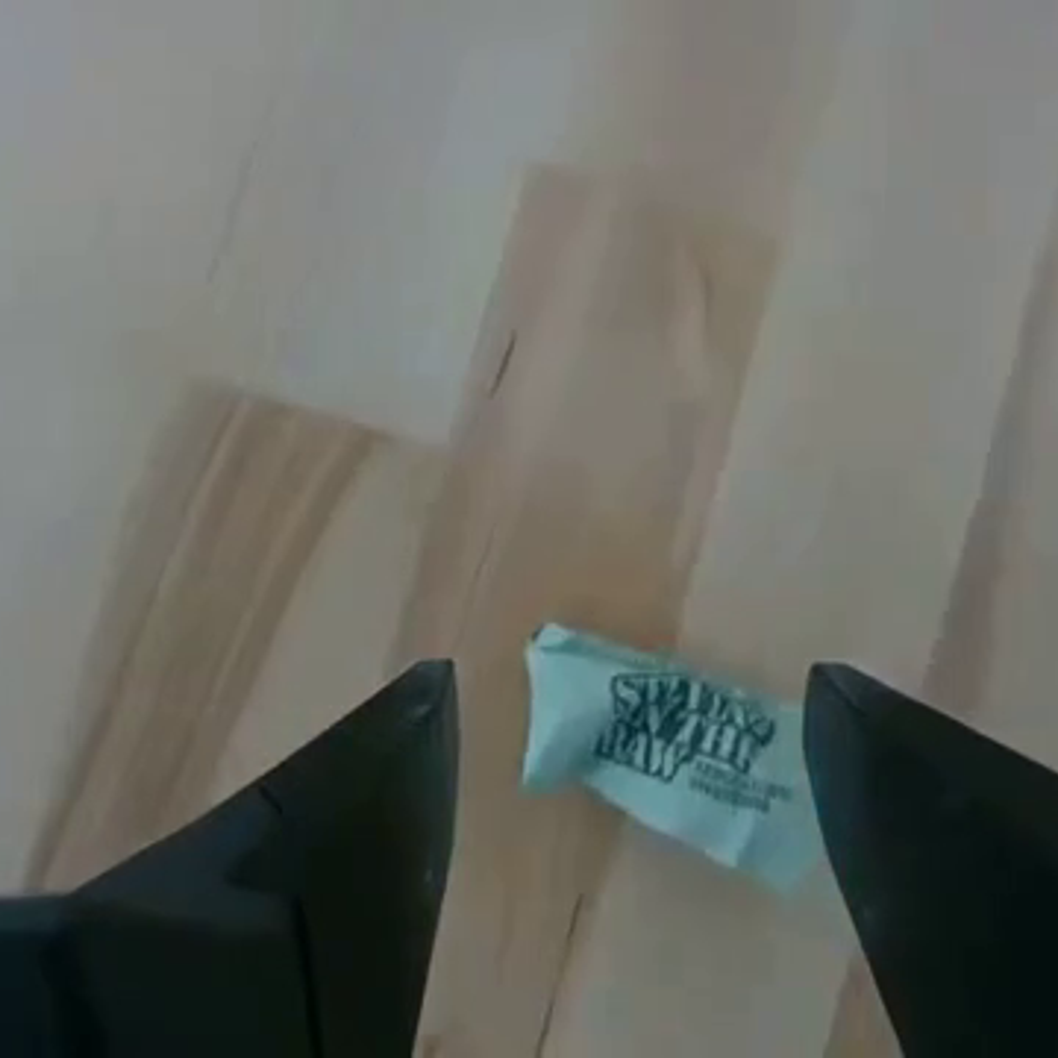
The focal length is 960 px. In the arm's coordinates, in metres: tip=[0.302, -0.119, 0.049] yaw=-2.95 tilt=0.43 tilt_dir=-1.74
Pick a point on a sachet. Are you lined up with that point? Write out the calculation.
Sachet: pixel (668, 747)
Going straight down, the gripper lands at: (576, 681)
Offset right in the image ≈ 0.015 m
Offset up in the image ≈ -0.010 m
Image right, in the arm's axes = (cos(yaw), sin(yaw)) = (cos(-2.95), sin(-2.95)) = (-0.982, -0.190)
Image up, in the arm's axes = (-sin(yaw), cos(yaw)) = (0.190, -0.982)
Move = offset right × image right + offset up × image up = 0.015 × (-0.982, -0.190) + (-0.010) × (0.190, -0.982) = (-0.017, 0.007) m
New position = tip + move = (0.302, -0.119) + (-0.017, 0.007) = (0.285, -0.112) m
Length of the move = √((-0.017)² + 0.007²) = 0.018 m
Lined up (within 0.02 m)? 0.018 < 0.02, so yes
